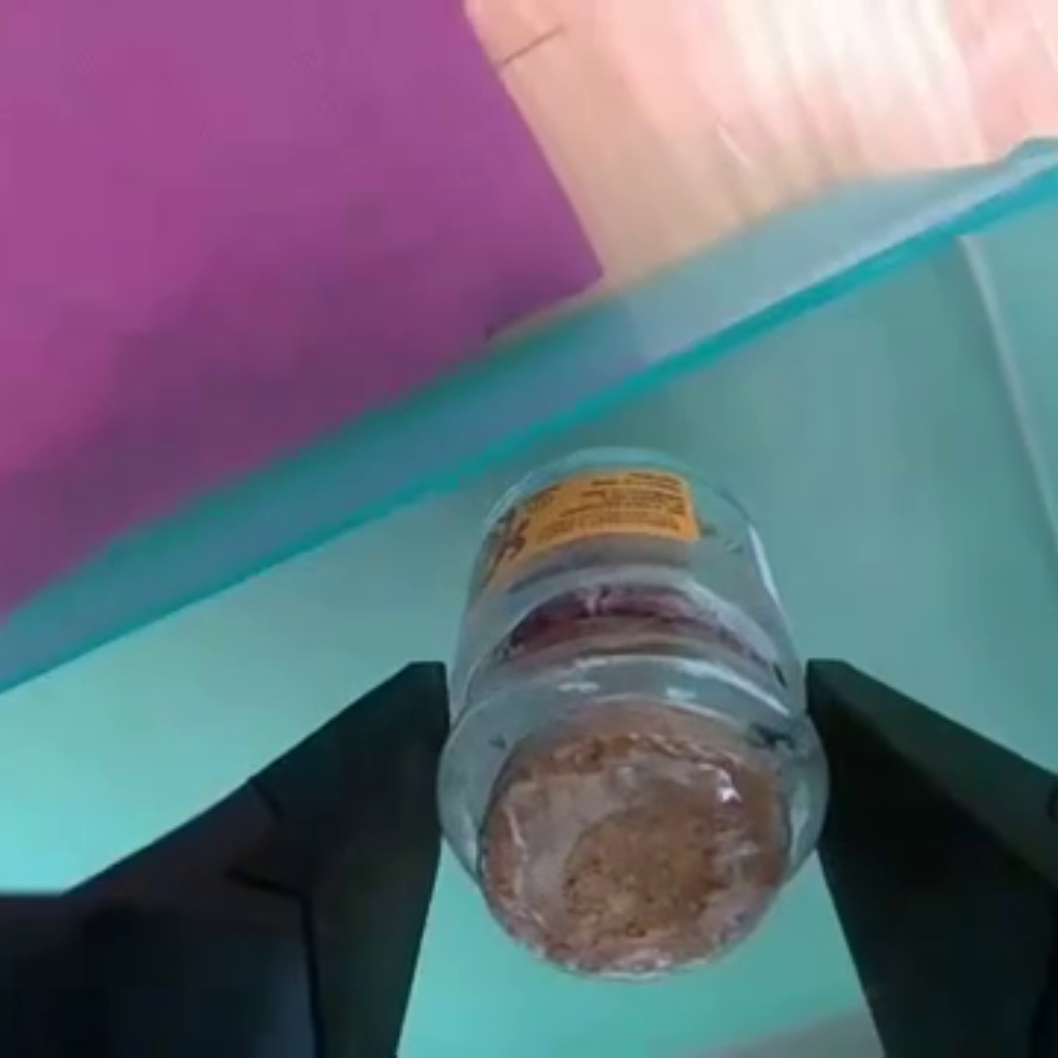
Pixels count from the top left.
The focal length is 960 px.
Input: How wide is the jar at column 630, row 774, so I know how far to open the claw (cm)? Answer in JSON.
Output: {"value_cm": 3.6}
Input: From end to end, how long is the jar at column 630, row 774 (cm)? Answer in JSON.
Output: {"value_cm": 5.5}
